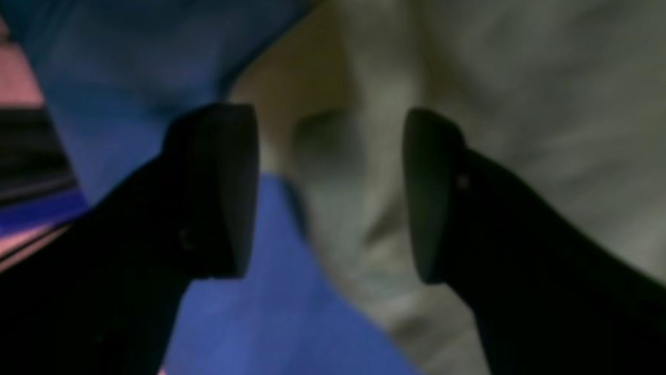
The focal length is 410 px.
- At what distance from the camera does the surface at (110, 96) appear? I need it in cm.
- It's 18 cm away.
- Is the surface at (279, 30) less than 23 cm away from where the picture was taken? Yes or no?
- yes
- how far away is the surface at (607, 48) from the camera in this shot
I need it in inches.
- Roughly 5 in from the viewpoint.
